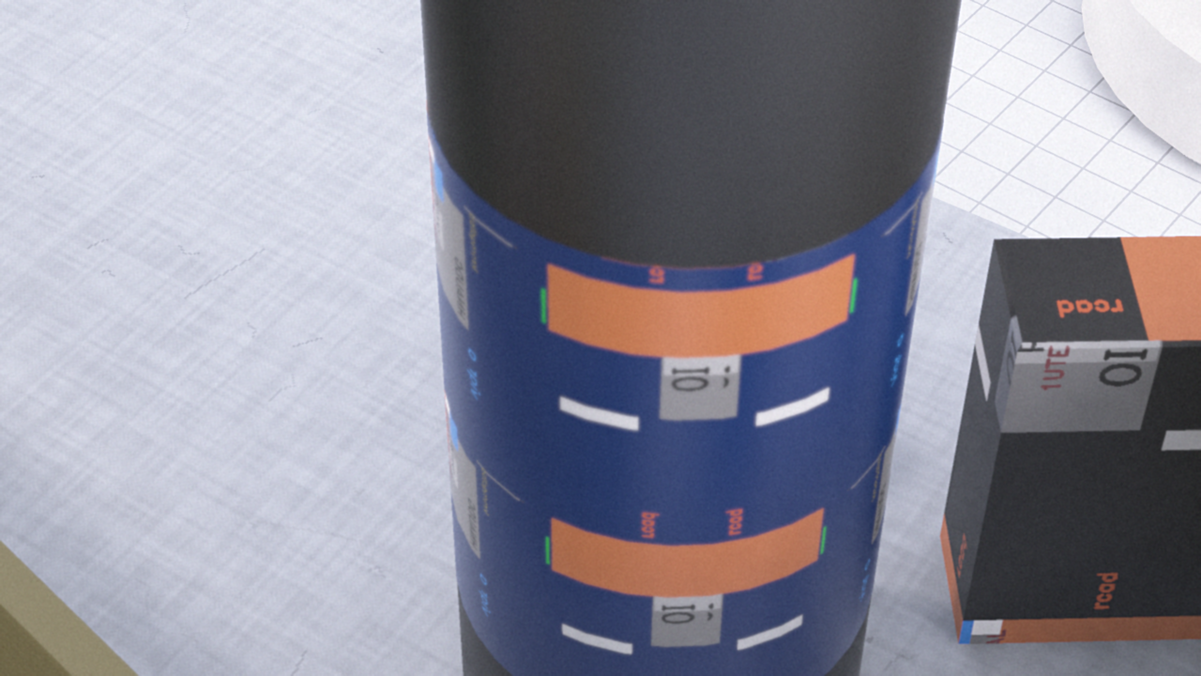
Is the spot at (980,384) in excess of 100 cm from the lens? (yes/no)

no

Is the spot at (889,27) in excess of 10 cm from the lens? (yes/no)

yes

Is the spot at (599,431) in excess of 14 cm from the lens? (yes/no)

yes

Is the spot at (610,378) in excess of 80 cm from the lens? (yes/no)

no

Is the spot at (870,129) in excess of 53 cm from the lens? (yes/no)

no

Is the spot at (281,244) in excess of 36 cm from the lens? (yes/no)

yes

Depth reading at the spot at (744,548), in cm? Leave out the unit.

35.4

